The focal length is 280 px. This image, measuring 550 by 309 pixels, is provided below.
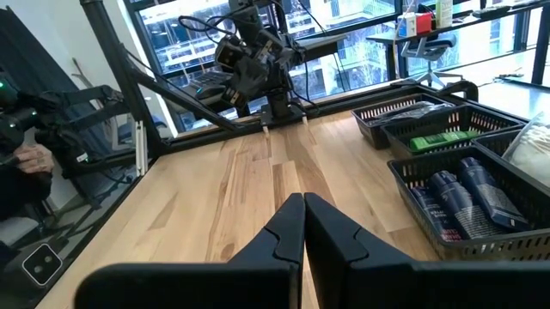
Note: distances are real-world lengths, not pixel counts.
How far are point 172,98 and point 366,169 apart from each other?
522mm

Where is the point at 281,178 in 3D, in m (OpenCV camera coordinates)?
(0.000, 0.041, 0.497)

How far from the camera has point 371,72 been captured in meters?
3.590

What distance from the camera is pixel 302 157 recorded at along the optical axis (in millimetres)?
555

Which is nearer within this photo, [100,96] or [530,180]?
[530,180]

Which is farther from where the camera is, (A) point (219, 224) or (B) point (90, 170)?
(B) point (90, 170)

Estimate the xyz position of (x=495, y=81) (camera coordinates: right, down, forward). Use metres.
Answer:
(2.381, -0.814, 3.092)

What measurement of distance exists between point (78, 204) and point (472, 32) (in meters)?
4.768

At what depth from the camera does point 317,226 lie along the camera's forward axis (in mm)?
81

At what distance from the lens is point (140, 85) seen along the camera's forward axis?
75.0 cm

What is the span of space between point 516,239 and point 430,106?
29.1cm

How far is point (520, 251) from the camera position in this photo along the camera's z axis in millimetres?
226

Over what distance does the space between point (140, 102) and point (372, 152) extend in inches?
22.67

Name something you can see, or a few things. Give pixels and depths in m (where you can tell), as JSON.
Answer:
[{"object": "green tube", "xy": [441, 140]}, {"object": "navy tubes", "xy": [488, 193], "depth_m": 0.279}]

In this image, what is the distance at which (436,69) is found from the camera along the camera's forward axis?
137.47 inches

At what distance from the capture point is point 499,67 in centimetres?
326.1

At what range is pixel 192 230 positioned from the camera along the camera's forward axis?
41.8 cm

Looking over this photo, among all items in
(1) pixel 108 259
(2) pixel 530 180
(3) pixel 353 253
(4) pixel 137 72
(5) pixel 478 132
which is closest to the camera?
(3) pixel 353 253
